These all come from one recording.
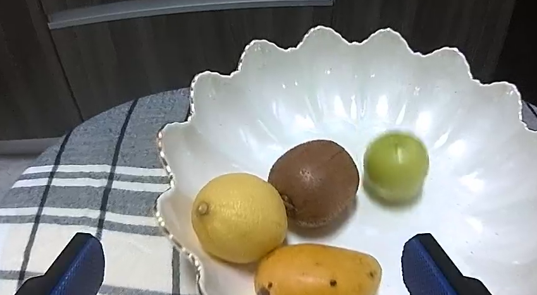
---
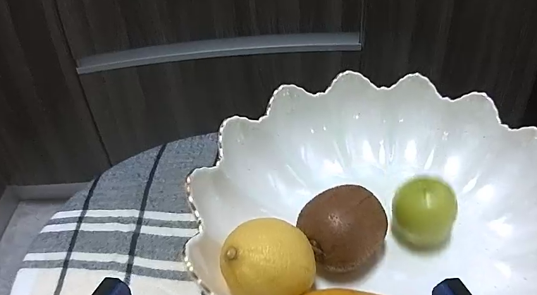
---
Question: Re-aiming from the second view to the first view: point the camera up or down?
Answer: down

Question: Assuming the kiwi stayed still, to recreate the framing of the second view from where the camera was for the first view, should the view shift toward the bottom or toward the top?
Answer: toward the top

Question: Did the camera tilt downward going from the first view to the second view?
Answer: no

